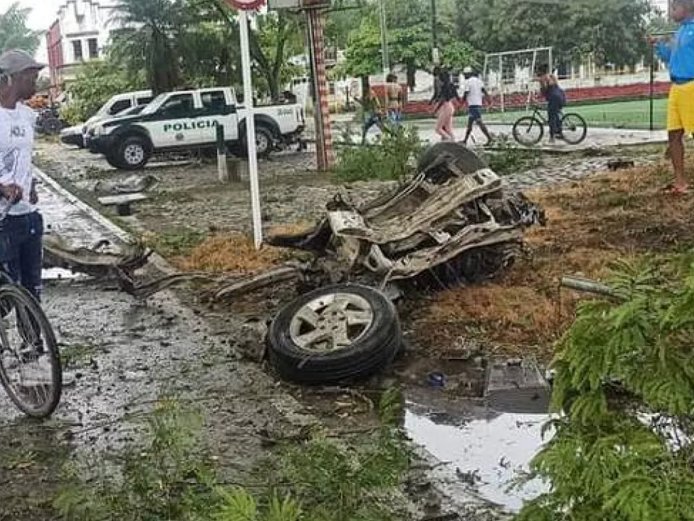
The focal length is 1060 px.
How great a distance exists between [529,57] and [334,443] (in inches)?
1509

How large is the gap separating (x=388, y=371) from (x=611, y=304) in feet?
12.2

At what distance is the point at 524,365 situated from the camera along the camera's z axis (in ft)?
20.3

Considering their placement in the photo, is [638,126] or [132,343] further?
[638,126]

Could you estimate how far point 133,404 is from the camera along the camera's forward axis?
6.10 metres

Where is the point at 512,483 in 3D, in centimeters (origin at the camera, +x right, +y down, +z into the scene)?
(57, 77, 370)

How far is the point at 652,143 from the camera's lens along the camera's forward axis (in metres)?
20.3

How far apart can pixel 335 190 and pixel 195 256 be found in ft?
20.3

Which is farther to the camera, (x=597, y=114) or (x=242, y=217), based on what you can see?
(x=597, y=114)

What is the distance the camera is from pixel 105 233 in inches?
547

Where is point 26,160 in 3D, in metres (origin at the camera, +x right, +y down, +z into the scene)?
(-1.92, -0.60, 6.32)

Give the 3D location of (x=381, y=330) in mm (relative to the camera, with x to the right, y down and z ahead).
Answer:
(198, 402, 6171)

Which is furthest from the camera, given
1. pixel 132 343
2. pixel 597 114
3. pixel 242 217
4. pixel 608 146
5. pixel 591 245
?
pixel 597 114

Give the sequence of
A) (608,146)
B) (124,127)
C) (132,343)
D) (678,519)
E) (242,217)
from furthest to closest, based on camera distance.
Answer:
(124,127), (608,146), (242,217), (132,343), (678,519)

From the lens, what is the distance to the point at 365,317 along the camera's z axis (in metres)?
6.42

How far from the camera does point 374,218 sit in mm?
8388

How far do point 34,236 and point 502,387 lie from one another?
9.89 ft

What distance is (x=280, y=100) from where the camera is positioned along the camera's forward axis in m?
32.9

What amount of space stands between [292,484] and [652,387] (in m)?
2.17

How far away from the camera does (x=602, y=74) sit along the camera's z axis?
215 feet

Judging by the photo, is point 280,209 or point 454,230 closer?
point 454,230

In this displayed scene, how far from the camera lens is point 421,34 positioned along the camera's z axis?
6670 cm

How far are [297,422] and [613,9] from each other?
64085 mm
